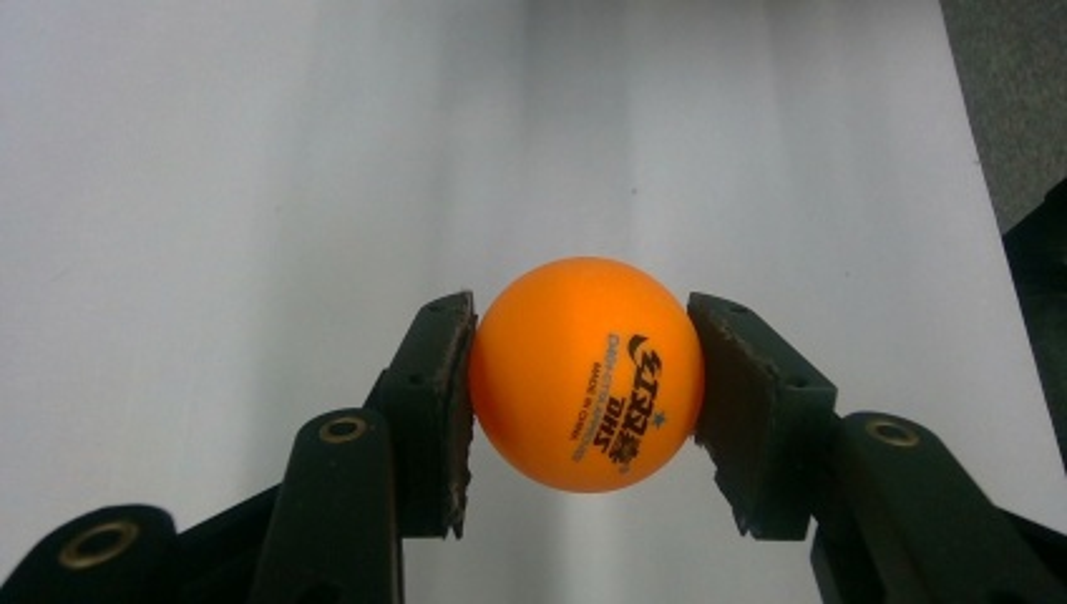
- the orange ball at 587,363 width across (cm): 3.3
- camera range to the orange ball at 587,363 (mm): 69
